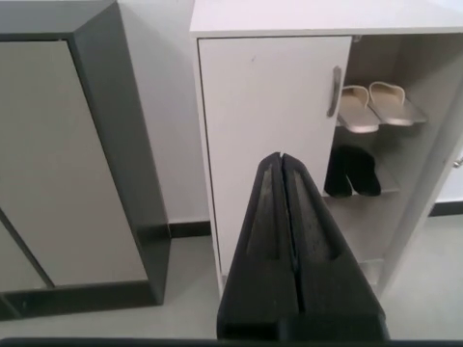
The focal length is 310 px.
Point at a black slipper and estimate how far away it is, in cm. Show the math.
Position in the image: (358, 159)
Endpoints: (346, 174), (375, 167)
Apparent span = √((375 − 346)² + (174 − 167)²) = 30 px
Real span ≈ 8.5 cm
Depth = focal length × real span / apparent span = 310 × 8.5 / 30 = 87.8 cm
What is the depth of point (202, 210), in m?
1.13
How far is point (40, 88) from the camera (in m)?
0.54
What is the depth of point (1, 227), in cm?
71.2
